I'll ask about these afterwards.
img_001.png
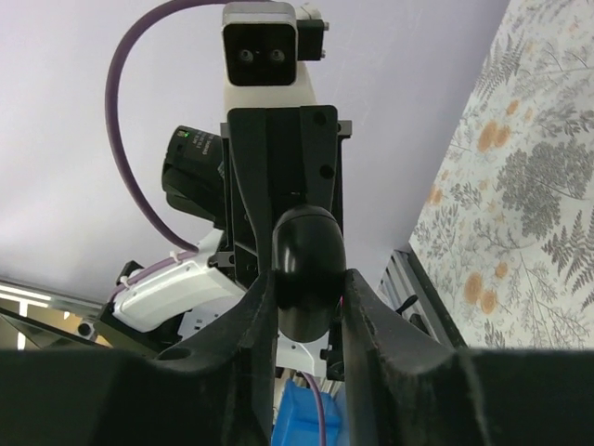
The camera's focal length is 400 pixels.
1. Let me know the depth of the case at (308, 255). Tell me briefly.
Looks like 12.6 cm.
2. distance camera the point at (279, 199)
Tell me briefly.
Roughly 23.0 cm.
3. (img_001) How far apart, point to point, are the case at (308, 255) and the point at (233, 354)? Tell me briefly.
Somewhere around 5.9 cm.
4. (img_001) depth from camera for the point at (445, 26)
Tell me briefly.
The depth is 65.6 cm.
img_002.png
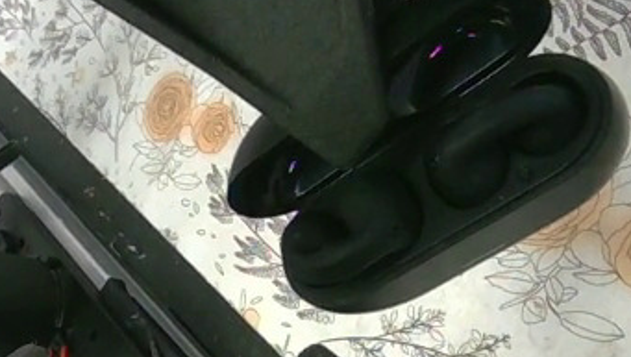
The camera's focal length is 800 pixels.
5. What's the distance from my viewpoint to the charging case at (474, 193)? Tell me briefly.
That's 14.5 cm.
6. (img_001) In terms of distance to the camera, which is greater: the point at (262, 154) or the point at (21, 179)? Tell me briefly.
It's the point at (21, 179).
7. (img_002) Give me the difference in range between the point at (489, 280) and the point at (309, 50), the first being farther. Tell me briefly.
The point at (489, 280) is 16.2 cm farther back.
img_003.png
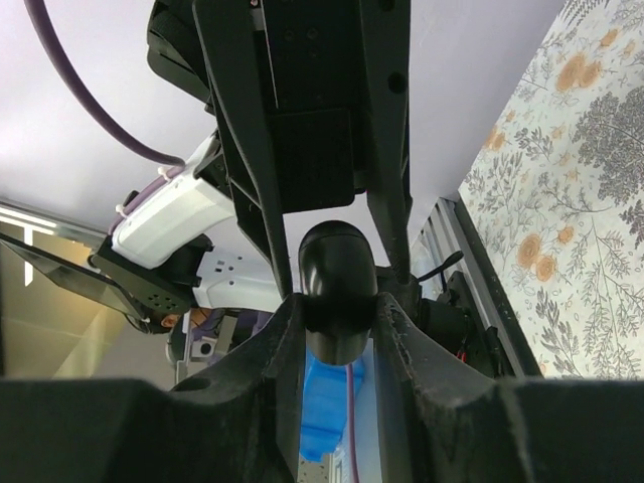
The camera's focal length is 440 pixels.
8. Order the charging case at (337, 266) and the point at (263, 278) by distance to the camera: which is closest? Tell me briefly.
The charging case at (337, 266) is closer to the camera.
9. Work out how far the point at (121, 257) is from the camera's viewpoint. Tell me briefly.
Roughly 46.6 cm.
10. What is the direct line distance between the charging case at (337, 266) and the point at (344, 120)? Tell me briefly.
~9.6 cm
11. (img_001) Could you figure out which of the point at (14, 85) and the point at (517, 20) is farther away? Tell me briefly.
It's the point at (14, 85).
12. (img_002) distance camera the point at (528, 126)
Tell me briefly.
14.2 cm.
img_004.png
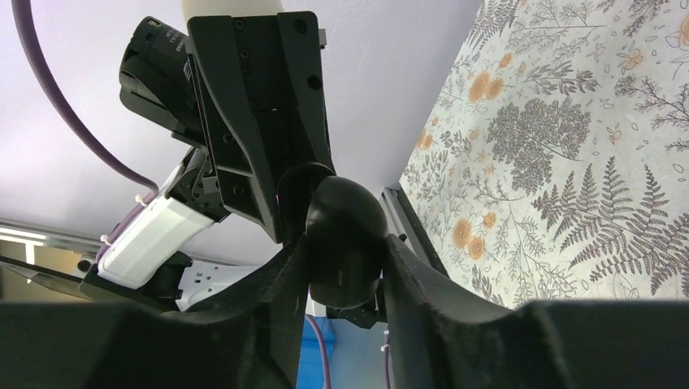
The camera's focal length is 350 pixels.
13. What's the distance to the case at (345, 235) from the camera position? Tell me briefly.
Maybe 11.8 cm.
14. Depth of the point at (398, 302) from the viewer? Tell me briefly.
It's roughly 10.2 cm from the lens.
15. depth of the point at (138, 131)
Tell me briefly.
It's roughly 65.4 cm from the lens.
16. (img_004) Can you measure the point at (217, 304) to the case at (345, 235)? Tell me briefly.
Just about 5.2 cm.
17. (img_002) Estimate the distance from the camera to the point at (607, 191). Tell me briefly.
Depth: 28.4 cm.
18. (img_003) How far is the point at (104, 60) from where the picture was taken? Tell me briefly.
Depth: 68.5 cm.
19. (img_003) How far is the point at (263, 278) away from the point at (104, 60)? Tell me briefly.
I'd say 45.3 cm.
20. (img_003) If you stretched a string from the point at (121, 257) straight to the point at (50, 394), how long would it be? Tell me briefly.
They're about 47.2 cm apart.
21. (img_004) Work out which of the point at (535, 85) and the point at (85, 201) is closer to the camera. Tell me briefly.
The point at (535, 85), by the look of it.
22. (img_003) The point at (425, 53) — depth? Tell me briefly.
It's roughly 65.3 cm from the lens.
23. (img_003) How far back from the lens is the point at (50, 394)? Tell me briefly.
The depth is 3.4 cm.
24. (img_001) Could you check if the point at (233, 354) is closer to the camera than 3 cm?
No
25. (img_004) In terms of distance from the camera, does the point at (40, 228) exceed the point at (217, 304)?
Yes
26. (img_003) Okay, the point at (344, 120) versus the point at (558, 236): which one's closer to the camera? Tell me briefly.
The point at (344, 120), by the look of it.
